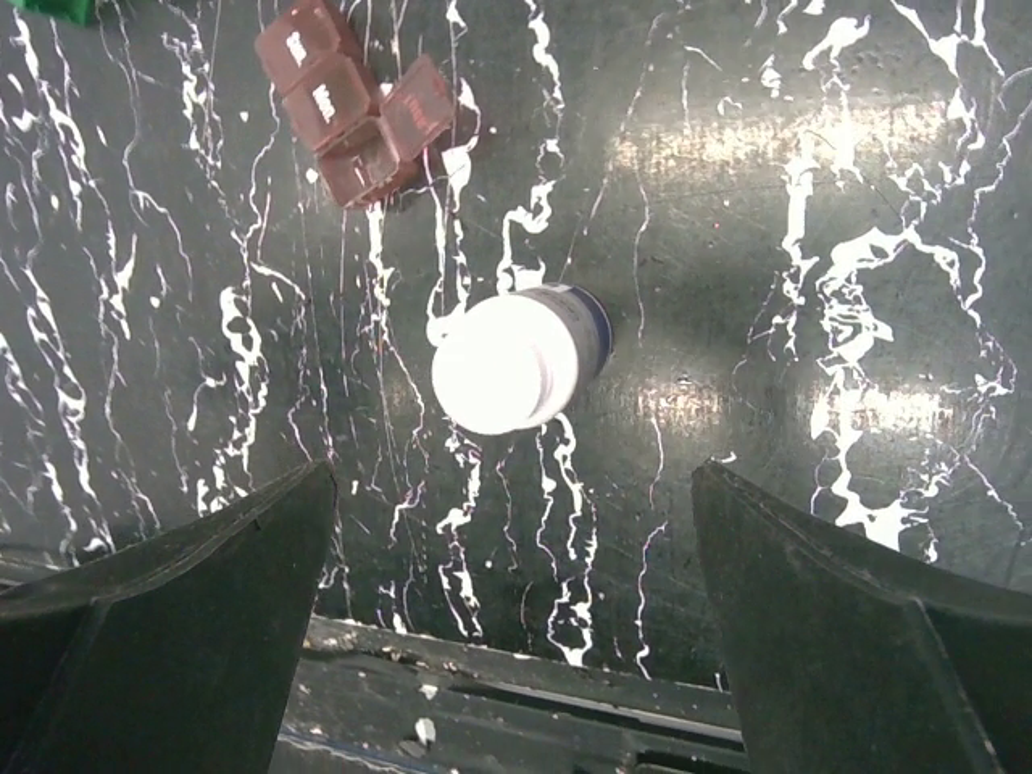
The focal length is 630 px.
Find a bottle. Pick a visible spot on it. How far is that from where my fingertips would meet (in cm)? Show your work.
Where the fingertips would meet: at (510, 477), depth: about 14.9 cm
Bottle: at (513, 362), depth: about 20.7 cm
Forward = object depth - fingertip depth = 20.7 - 14.9 = 5.8 cm
Right of the fingertips: about 0.0 cm
Down from the fingertips: about -3.0 cm
Distance = sqrt(forward^2 + right^2 + down^2) = sqrt(5.8^2 + 0.0^2 + (-3.0)^2) = 6.5 cm
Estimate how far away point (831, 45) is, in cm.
22.8
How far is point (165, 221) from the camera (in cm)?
35.4
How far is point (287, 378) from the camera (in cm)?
35.1
